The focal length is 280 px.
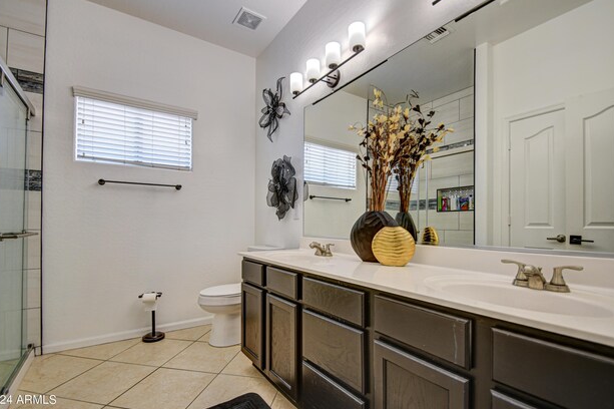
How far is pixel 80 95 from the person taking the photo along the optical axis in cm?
232

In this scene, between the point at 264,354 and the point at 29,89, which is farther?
the point at 29,89

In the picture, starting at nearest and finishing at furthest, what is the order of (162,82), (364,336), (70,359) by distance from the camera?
(364,336) < (70,359) < (162,82)

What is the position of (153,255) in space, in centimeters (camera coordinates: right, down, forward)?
(-141, 47, 261)

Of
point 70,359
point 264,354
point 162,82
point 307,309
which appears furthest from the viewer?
point 162,82

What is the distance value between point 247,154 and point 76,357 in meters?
2.26

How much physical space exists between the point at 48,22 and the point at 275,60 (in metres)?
1.84

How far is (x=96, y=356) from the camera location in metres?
2.14

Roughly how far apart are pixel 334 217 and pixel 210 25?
7.10ft

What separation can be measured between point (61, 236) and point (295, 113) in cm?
216

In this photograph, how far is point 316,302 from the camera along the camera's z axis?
1.32 m

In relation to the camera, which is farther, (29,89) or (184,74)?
(184,74)

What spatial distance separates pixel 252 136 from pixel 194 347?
2.14 m

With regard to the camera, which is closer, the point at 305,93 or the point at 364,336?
the point at 364,336

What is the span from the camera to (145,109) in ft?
8.62

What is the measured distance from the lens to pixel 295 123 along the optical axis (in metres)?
2.53

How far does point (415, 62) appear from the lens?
1.55 m

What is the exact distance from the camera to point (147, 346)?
2.32 metres

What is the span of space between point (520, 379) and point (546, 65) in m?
1.09

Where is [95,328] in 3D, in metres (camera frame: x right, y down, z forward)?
(-1.76, 1.03, 2.34)

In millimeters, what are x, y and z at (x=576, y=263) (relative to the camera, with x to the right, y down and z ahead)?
(907, 197, 960)

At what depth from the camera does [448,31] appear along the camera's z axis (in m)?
1.38

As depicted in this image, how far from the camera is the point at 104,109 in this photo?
2450 mm
